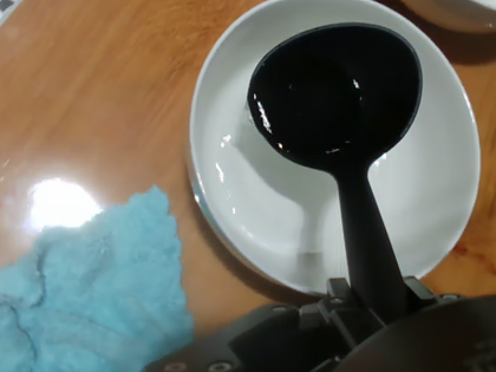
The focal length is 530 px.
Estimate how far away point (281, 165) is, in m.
0.371
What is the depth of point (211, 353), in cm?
11.9
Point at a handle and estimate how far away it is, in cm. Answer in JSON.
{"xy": [376, 279], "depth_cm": 15.8}
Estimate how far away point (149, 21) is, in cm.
37.6
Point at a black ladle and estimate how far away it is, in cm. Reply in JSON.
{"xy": [337, 82], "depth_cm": 24.8}
